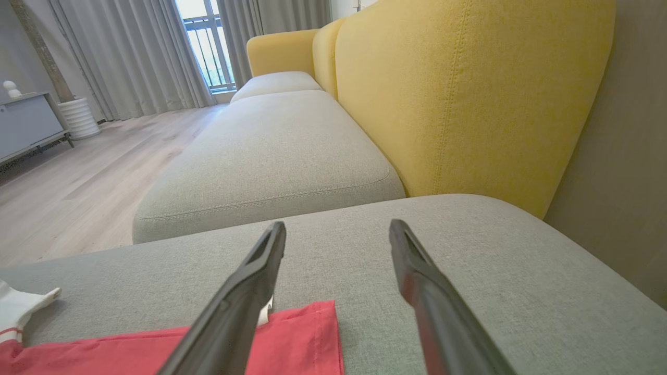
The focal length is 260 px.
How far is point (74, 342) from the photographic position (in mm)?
195

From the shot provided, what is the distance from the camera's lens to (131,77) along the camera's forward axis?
9.445 ft

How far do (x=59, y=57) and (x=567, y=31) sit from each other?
3995mm

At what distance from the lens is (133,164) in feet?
5.489

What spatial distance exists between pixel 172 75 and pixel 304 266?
3.638 m

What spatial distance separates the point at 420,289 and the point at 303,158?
50.1 cm

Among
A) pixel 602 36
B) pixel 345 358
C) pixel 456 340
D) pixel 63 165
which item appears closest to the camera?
pixel 456 340

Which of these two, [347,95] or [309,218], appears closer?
[309,218]

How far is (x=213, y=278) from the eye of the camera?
0.843 ft

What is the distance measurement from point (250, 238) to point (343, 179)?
237mm

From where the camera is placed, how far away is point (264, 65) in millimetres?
2326

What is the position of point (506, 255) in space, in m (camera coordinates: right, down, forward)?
(0.178, 0.049, 0.262)

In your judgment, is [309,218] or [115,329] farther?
[309,218]

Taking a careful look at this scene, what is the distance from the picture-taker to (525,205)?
0.521 m

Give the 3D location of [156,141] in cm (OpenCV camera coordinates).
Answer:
(-144.8, -54.4, 206.8)

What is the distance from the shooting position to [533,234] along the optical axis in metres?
0.295

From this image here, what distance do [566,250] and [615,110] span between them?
0.329m

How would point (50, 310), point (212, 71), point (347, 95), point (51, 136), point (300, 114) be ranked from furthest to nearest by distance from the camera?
point (212, 71)
point (51, 136)
point (347, 95)
point (300, 114)
point (50, 310)

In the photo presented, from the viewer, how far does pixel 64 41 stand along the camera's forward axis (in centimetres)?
256.6

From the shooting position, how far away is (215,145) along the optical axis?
0.672 metres

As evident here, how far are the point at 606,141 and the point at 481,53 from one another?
0.291 metres

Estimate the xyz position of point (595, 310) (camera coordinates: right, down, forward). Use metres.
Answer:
(0.218, 0.085, 0.203)

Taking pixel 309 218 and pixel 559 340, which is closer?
pixel 559 340
